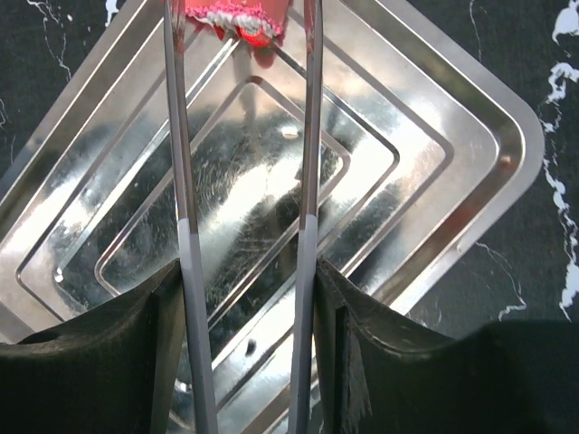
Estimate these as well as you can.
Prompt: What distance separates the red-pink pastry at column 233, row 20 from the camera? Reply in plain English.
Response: 22.3 centimeters or so.

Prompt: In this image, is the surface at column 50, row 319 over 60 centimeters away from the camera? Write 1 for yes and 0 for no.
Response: 0

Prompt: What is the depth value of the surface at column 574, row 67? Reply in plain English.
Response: Looks like 23.8 centimeters.

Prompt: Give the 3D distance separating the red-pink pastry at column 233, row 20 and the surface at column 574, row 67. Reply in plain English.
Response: Around 20.1 centimeters.

